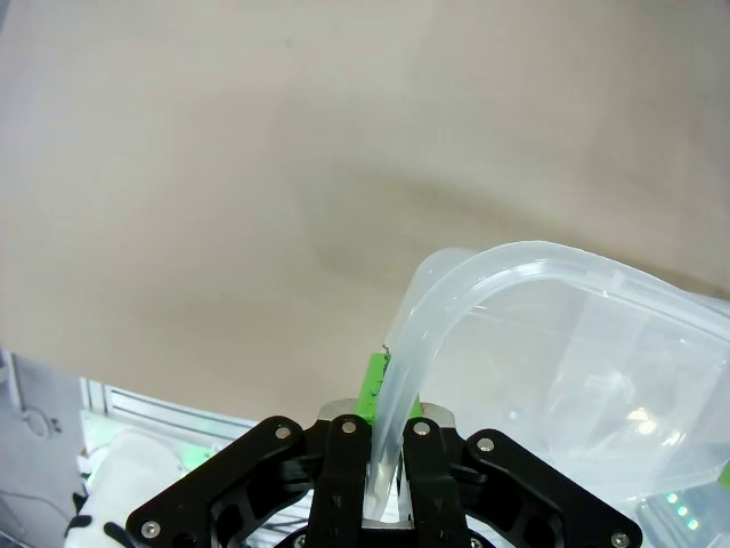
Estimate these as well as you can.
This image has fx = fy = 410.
Does the spot at pixel (90, 393) or the spot at pixel (286, 65) sit farther from the camera?
A: the spot at pixel (90, 393)
B: the spot at pixel (286, 65)

A

Need to know the nearer one: the spot at pixel (315, 137) or the spot at pixel (118, 383).
A: the spot at pixel (315, 137)
B: the spot at pixel (118, 383)

A

Looking at this photo, what's the depth of the spot at pixel (254, 217)?
A: 24 inches
B: 13 inches
C: 4 inches
D: 7 inches

B

the spot at pixel (294, 148) further than 8 inches from cam
A: Yes
B: No

A

What is the depth value of the spot at pixel (42, 316)?
A: 9 inches
B: 6 inches
C: 19 inches
D: 13 inches

D

